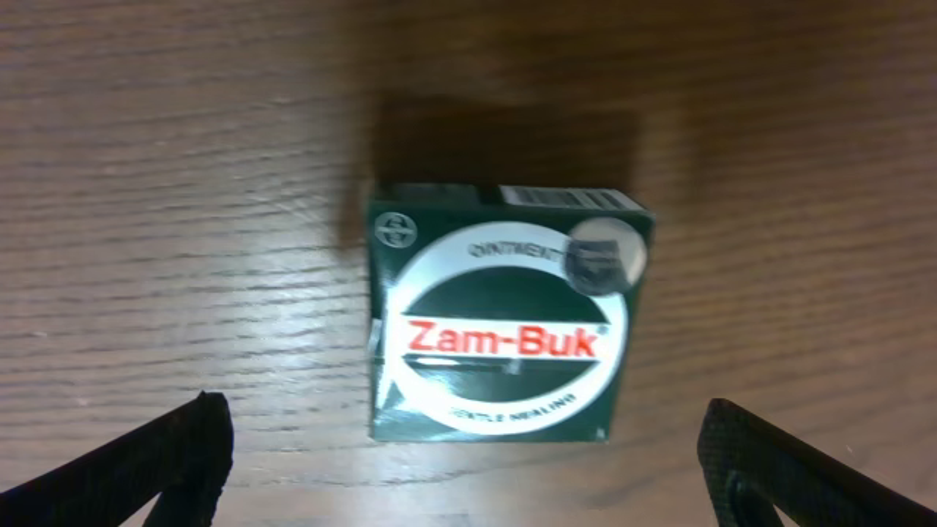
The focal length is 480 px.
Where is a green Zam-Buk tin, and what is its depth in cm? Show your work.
Position in the image: (508, 264)
Edges: (372, 311), (633, 314)
Size in the image = sqrt((633 - 372)^2 + (314 - 311)^2) = 261 px
Physical size: about 5.8 cm
Depth = focal length * physical size / size in the image = 480 * 5.8 / 261 = 10.7 cm
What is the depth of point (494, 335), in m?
0.11
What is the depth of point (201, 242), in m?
0.13
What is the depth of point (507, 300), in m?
0.10
